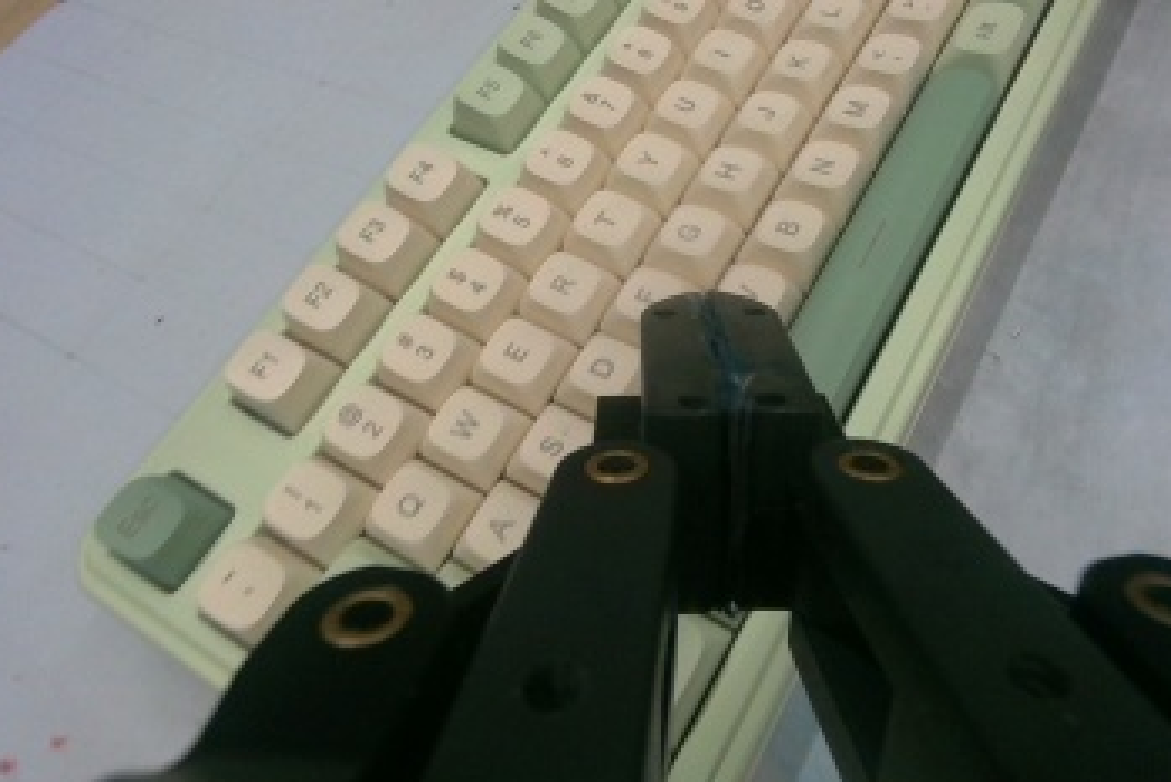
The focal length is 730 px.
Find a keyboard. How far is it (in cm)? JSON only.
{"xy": [625, 166], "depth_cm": 17.0}
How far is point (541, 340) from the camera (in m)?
0.154
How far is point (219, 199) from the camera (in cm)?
23.5
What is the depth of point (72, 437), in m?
0.203
